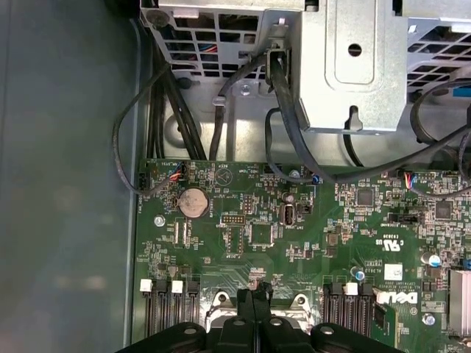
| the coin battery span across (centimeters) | 2 |
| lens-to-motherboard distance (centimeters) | 21 |
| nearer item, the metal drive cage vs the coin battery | metal drive cage |
